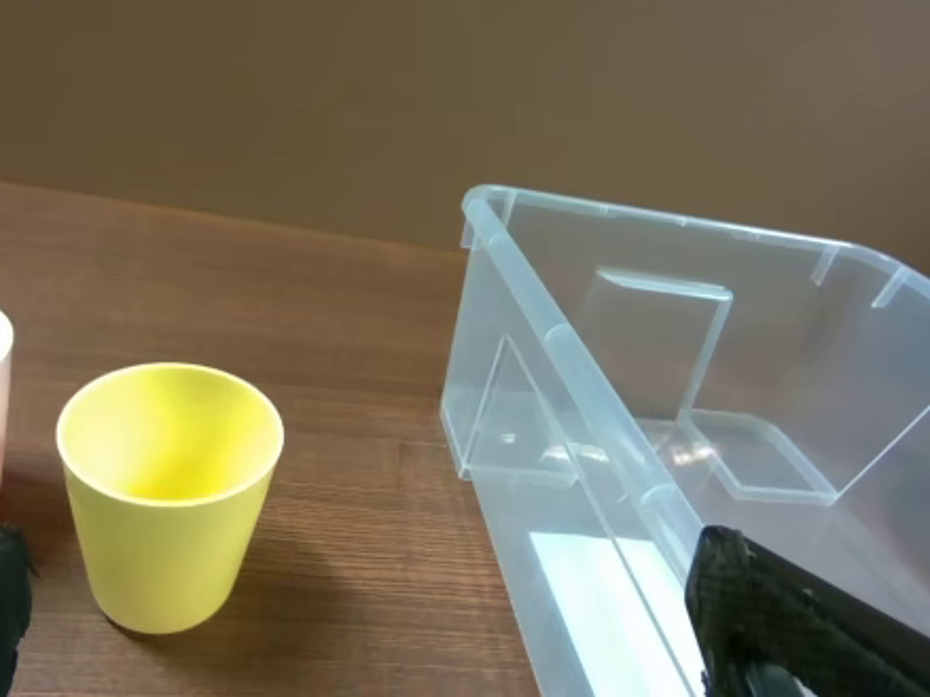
The container at column 717, row 371 is fixed in place; which horizontal direction should the yellow cup be shifted to reach it?
Answer:
right
depth check: moving the yellow cup to the container at column 717, row 371, does it go closer to the camera or farther from it?
Answer:
farther
If the fingers spread to 10 cm, is the yellow cup narrow enough for them?
Answer:
yes
